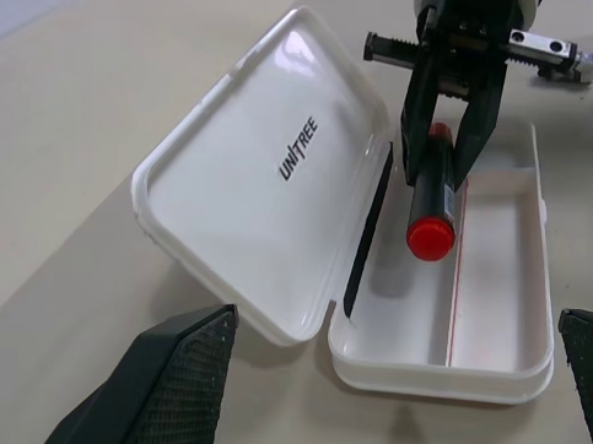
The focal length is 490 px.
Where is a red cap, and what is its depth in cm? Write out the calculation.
Position in the image: (430, 237)
Edges: (406, 239), (454, 239)
Size in the image = 454 - 406 = 48 px
Real size ≈ 2.0 cm
Depth = focal length × real size / size in the image = 490 × 2.0 / 48 = 20.4 cm
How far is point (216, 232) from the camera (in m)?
0.18
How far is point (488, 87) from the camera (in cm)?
22.9
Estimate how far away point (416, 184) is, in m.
0.23
